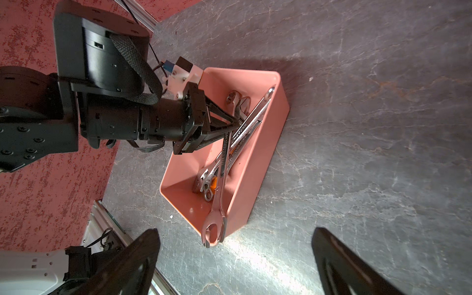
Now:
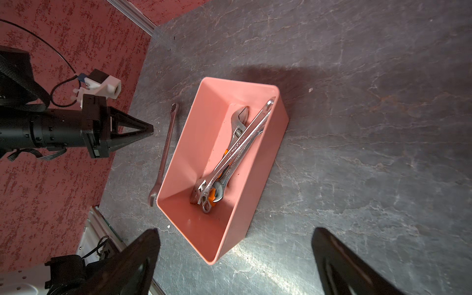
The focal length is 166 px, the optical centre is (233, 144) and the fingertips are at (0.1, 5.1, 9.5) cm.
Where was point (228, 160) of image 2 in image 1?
[229, 149]
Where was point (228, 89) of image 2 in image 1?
[230, 79]
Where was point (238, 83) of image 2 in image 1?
[240, 72]
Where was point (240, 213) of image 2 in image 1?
[241, 200]
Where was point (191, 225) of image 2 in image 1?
[193, 213]
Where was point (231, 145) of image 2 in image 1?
[232, 134]
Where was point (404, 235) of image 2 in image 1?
[402, 215]
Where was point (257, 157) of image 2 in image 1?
[257, 145]
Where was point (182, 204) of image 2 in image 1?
[185, 192]
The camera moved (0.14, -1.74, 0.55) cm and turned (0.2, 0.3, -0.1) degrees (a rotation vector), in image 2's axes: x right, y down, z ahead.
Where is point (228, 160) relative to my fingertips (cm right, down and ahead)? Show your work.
Same point in image 1: (229, 149)
Lens distortion: small
With the camera's turn undone = (229, 149) rotated by (-0.2, -0.3, 0.1) degrees = (228, 150)
Shift in y = 150 - 160 = -10 px
Pixels from centre = 150 - 144 = 6 px
Depth = (focal length * move down - pixels from centre * move ahead) / shift = (166 * (-1.74) - 6 * 0.55) / (-10) = (-288.84 - 3.3) / (-10) = -292.14 / (-10) = 29.2 cm
Right of the camera ~ -0.8 cm
Down from the camera ~ 2.6 cm
From the fingertips = (right, down, depth) - fingertips = (-0.8, 2.6, 29.2) - (0.1, 5.1, 9.5) = (-0.9, -2.5, 19.7) cm
Would the fingertips close on that exact spot? no
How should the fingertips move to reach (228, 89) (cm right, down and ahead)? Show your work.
Same point in image 1: (230, 79)
Lens distortion: small
With the camera's turn undone = (230, 79) rotated by (-0.2, -0.3, 0.1) degrees = (229, 80)
Shift in y = 80 - 89 = -9 px, too small to triangulate
Depth ~ 29.2 cm
Right of the camera ~ -0.7 cm
Down from the camera ~ -9.1 cm
From the fingertips = (right, down, depth) - fingertips = (-0.7, -9.1, 29.2) - (0.1, 5.1, 9.5) = (-0.8, -14.2, 19.7) cm
Would the fingertips close on that exact spot? no
